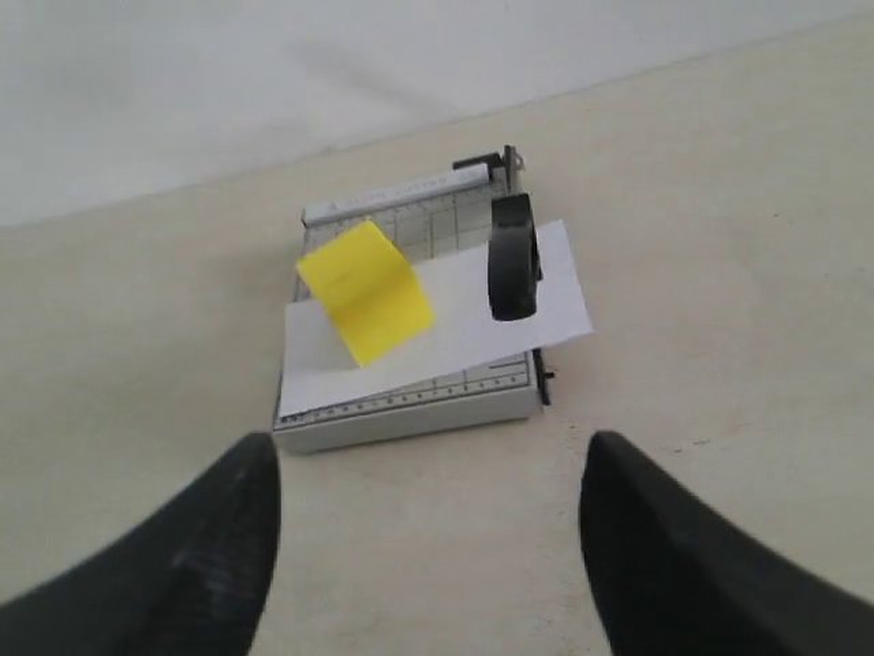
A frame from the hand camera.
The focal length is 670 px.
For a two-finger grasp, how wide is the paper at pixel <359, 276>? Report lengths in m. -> 0.059
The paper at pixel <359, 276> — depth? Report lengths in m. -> 0.423
